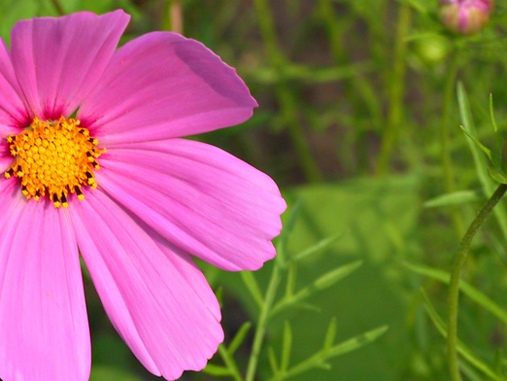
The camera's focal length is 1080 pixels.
<question>Camera-to-pink petal at 197,199 range?
[A] 51.4 cm [B] 31.2 cm [C] 18.9 cm [D] 11.5 cm</question>
<answer>C</answer>
<question>does the flower disc florets sit further than 10 cm away from the lens
[A] No [B] Yes</question>
<answer>B</answer>
<question>How much distance separates the camera from the green leaf at 318,285?
[A] 20.7 cm [B] 14.3 cm</question>
<answer>A</answer>
